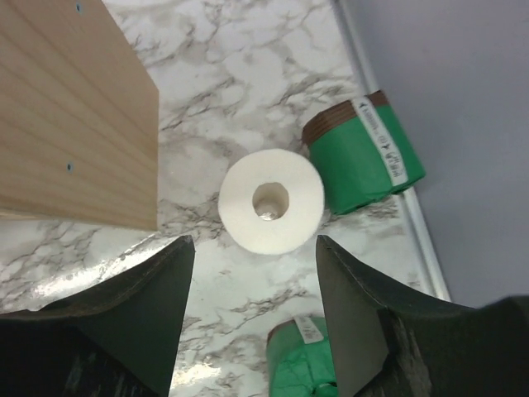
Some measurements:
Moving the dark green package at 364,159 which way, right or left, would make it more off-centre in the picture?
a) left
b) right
b
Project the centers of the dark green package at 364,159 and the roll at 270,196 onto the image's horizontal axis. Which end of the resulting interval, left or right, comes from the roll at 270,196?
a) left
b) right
a
